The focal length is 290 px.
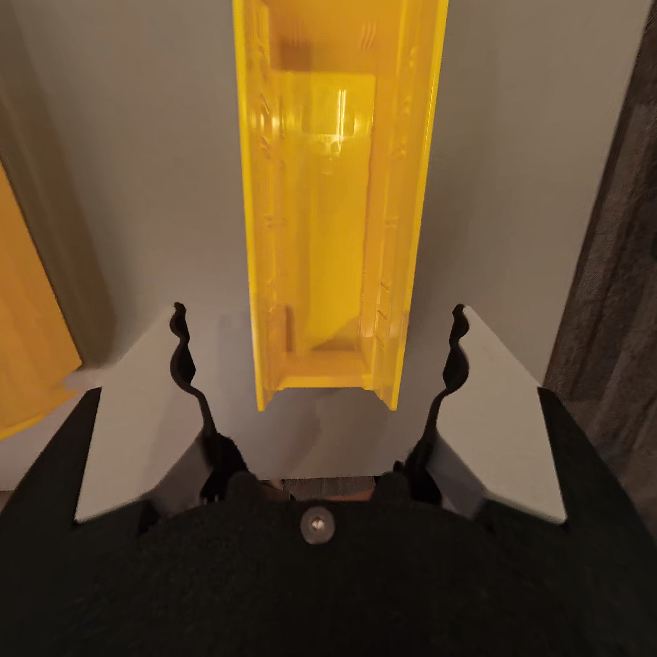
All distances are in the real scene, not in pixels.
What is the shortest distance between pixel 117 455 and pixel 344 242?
9.73 inches

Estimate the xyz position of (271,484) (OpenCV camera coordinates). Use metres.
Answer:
(-0.077, 0.211, 0.391)

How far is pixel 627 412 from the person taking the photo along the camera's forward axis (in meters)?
1.229

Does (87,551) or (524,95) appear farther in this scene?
(524,95)

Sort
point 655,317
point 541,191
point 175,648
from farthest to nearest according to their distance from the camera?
point 655,317
point 541,191
point 175,648

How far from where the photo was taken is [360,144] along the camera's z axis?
0.817 ft

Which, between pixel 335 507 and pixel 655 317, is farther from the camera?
pixel 655 317

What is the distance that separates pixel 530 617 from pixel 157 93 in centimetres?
33.9

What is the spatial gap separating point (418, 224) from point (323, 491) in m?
0.620

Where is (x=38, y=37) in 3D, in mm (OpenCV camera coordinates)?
(-219, -219, 212)

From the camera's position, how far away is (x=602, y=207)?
93.5 centimetres

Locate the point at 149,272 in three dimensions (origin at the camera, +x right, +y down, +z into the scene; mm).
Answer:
(-172, -54, 275)

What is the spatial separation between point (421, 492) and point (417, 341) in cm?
16.9

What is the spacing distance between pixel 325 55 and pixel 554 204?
0.796 ft

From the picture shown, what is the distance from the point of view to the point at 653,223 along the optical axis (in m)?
0.962

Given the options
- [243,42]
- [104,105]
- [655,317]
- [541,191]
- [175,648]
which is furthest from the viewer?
[655,317]

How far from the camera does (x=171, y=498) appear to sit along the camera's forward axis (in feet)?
0.202

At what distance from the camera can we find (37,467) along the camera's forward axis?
0.202ft

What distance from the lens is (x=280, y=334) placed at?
27.0 centimetres

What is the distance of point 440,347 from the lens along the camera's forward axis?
12.66 inches

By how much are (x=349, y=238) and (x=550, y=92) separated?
204 mm

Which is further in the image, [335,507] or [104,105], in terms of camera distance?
[104,105]

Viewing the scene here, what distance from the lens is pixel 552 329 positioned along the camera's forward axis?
0.323 m
